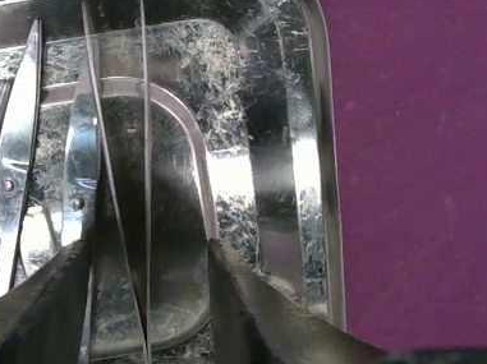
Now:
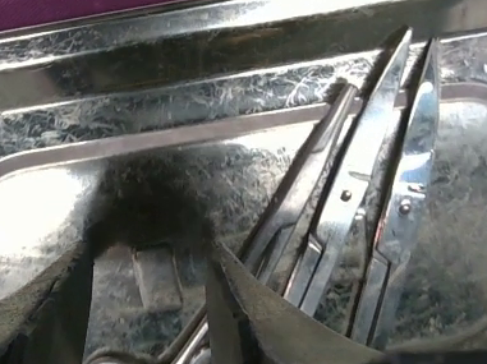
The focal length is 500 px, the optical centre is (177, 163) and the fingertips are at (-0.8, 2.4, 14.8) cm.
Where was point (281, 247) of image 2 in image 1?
out of view
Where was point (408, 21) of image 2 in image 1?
[56, 19]
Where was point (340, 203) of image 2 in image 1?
[8, 194]
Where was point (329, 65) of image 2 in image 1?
out of view
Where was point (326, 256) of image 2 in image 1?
[3, 245]
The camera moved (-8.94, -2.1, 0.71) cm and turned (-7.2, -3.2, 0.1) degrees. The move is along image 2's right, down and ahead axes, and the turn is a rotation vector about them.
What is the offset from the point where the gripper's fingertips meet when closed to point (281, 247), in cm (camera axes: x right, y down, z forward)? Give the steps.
In image 1: out of view, so can't triangulate
Estimated depth ≈ 15.6 cm
Right of the camera = (x − centre x) × depth / focal length = (281 − 177) × 15.6 / 500 = 3.2 cm
Down from the camera = (y − centre y) × depth / focal length = (247 − 163) × 15.6 / 500 = 2.6 cm
From the fingertips = (right, down, depth) − fingertips = (3.2, 2.6, 15.6) − (-0.8, 2.4, 14.8) = (4.0, 0.2, 0.8) cm
If I closed now, would that point be between the fingertips? maybe
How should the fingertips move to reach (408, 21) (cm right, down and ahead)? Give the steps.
In image 1: (56, 19)
Lens distortion: small
Corrected for the turn = (56, 19) rotated by (7.2, 3.2, -0.1) degrees = (80, -50)
Disparity in x = 80 − 408 = -328 px
Pixels from centre = 80 − 177 = -97 px
Depth = (focal length × move right − pixels from centre × move ahead) / disparity = (500 × (-8.94) − (-97) × 0.71) / (-328) = (-4470 − (-68.87)) / (-328) = -4401.13 / (-328) = 13.4 cm
Right of the camera = (x − centre x) × depth / focal length = (408 − 177) × 13.4 / 500 = 6.2 cm
Down from the camera = (y − centre y) × depth / focal length = (21 − 163) × 13.4 / 500 = -3.8 cm
From the fingertips = (right, down, depth) − fingertips = (6.2, -3.8, 13.4) − (-0.8, 2.4, 14.8) = (7.0, -6.2, -1.4) cm
If I closed now, would that point be between the fingertips? no
